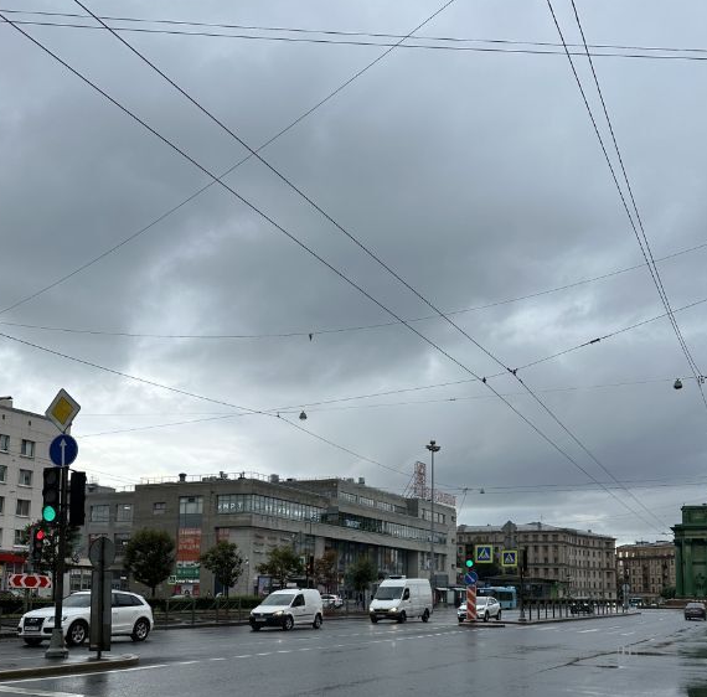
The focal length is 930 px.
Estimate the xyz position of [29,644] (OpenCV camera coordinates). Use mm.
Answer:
(-8503, 7754, 24688)

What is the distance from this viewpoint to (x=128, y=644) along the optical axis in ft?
82.2

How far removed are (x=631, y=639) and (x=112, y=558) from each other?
22.7 meters

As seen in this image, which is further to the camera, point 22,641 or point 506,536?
point 506,536

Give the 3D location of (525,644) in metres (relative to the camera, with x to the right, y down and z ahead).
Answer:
(5.27, 9.06, 28.59)

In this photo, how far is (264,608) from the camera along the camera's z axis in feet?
123

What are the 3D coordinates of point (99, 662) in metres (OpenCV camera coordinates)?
(-4.51, 5.60, 16.75)

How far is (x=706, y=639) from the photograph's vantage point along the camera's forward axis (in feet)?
118

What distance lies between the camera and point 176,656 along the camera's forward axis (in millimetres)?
20195

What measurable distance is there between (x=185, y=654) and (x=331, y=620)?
31839 mm

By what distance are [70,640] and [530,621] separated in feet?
108

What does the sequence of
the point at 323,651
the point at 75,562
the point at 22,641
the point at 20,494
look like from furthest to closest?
the point at 20,494 → the point at 75,562 → the point at 22,641 → the point at 323,651

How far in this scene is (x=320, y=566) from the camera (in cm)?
7419

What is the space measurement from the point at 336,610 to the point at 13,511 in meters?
26.5

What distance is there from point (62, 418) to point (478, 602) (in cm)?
3708

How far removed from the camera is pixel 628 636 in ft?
119

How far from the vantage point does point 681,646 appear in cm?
2951

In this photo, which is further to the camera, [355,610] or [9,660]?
[355,610]

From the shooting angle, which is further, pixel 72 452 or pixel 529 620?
pixel 529 620

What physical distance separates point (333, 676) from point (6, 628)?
20007 millimetres

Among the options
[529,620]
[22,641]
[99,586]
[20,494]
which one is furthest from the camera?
[20,494]

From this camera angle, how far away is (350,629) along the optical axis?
37853mm

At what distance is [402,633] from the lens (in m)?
34.1
